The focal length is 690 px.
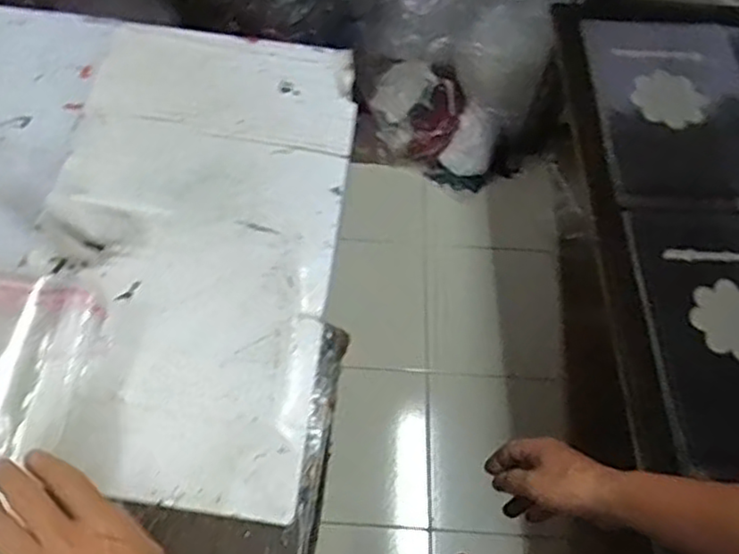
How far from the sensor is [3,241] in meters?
0.580

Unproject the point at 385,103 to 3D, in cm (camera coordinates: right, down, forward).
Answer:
(3.4, -41.5, 164.3)

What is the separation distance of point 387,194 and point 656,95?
0.586 meters

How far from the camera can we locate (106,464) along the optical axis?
511 millimetres

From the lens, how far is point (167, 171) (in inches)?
24.82

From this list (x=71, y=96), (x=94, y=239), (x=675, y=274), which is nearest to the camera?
(x=94, y=239)

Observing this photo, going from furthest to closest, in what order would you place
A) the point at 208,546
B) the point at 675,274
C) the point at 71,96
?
the point at 675,274, the point at 71,96, the point at 208,546

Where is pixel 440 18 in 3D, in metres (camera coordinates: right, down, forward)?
(0.158, -0.589, 1.574)

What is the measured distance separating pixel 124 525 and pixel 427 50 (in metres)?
1.426

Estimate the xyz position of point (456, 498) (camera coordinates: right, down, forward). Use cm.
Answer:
(16.0, 41.5, 133.4)

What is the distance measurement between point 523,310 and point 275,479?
107.9cm

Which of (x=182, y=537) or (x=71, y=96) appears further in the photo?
(x=71, y=96)

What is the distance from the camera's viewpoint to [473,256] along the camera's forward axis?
1565mm

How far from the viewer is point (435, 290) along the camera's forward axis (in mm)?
1505

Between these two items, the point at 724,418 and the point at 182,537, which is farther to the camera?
the point at 724,418

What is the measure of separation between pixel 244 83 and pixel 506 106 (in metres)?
0.948

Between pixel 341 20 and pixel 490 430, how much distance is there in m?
1.073

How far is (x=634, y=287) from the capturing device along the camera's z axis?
1.015 m

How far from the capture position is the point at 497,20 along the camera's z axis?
1.333 m

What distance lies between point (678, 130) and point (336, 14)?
934 mm

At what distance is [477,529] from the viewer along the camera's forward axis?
130.0 cm

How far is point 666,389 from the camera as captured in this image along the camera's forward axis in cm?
95.6

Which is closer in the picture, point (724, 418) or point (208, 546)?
point (208, 546)
